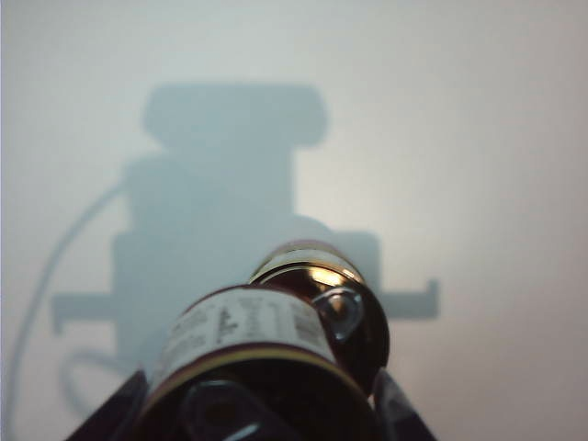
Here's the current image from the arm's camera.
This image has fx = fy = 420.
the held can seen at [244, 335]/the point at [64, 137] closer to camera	held can seen at [244, 335]
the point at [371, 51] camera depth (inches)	7.9
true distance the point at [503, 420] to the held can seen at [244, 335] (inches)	7.2
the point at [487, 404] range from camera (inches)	8.3
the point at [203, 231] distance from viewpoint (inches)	8.1
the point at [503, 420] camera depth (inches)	8.3
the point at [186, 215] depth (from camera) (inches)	8.0
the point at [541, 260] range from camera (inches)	8.1
